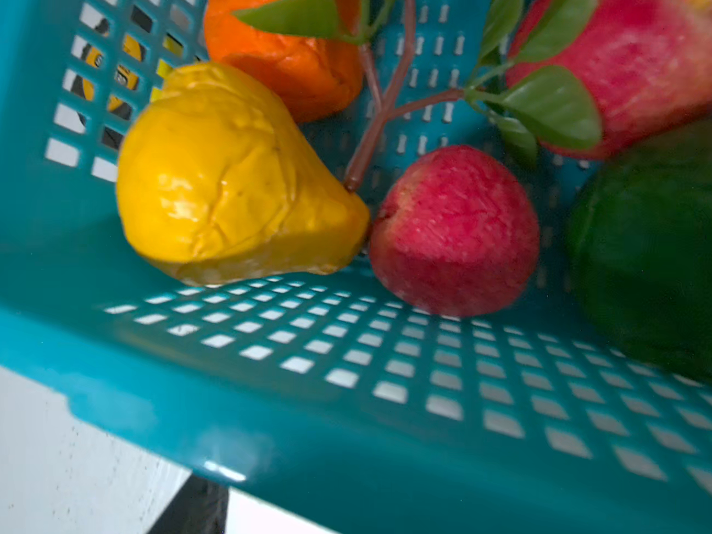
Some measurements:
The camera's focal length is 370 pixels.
Along the approach vector, what's the offset from the TCP to the large red-pink toy apple, in cm? Roughly is fine. Answer in JSON.
Answer: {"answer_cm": 5}
What vertical correction in the tool frame aligns the tool tip with the small red toy fruit, in cm? Roughly is fine. Answer in JSON. Use signs: + is up.
Answer: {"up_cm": 4}
On which side, left or right, of the fingers is the large red-pink toy apple? Answer in JSON.
Answer: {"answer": "right"}
In the tool frame, what's the up-or-down component of the offset to the large red-pink toy apple from the tool axis, in cm? Roughly is fine. Answer in JSON. Positive means up.
Answer: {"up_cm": 9}
Question for the scene: gripper goes 1.6 centimetres ahead in its facing direction — is the small red toy fruit still beyond it? Answer in JSON.
Answer: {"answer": true}
Say whether the arm needs to shift left or right to align with the small red toy fruit. Answer in JSON.
Answer: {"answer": "right"}
